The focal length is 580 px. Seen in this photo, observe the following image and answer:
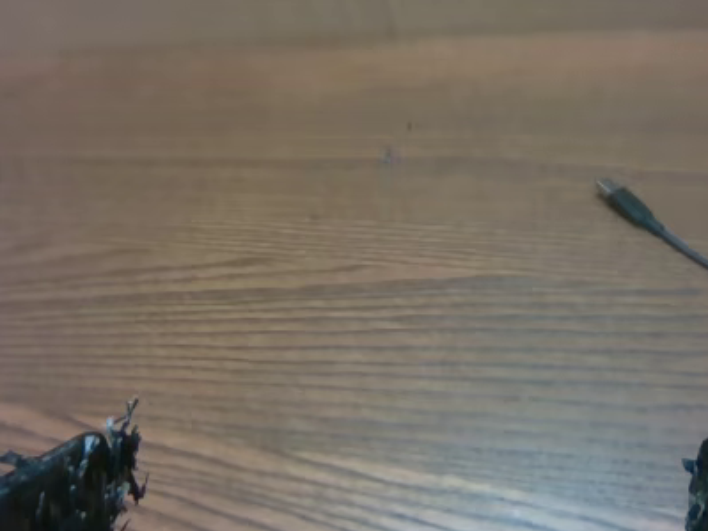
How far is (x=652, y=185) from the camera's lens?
34.7 cm

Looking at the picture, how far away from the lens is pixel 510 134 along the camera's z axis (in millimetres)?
405

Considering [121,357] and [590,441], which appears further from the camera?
[121,357]

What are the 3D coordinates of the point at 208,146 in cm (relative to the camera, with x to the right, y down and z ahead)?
(-11.7, -9.7, 48.0)

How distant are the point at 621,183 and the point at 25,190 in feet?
1.53

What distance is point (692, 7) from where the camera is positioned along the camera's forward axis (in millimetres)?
420

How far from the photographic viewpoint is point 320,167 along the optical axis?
1.420ft

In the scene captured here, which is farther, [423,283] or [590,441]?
[423,283]

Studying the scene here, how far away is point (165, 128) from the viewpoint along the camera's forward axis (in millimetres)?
511

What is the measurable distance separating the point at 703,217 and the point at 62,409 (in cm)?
39.7

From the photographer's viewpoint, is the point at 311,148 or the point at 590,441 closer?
the point at 590,441

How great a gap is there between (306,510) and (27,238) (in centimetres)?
31.8

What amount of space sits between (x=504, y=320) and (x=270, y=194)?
20.0cm

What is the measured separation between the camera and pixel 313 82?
50.1cm

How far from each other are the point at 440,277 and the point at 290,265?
0.10m

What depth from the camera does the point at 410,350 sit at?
32.2 cm

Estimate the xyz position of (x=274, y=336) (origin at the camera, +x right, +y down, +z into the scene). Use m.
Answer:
(-0.046, 0.042, 0.351)

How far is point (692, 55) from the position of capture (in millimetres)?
409

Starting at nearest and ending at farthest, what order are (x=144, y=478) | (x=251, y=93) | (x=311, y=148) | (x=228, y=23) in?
(x=144, y=478)
(x=311, y=148)
(x=251, y=93)
(x=228, y=23)

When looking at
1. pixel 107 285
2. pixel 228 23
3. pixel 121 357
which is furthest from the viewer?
pixel 228 23

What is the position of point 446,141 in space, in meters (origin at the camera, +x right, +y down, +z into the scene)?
(0.068, -0.091, 0.418)

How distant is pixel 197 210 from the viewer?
43.6 cm

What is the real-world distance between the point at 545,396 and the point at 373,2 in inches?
14.82
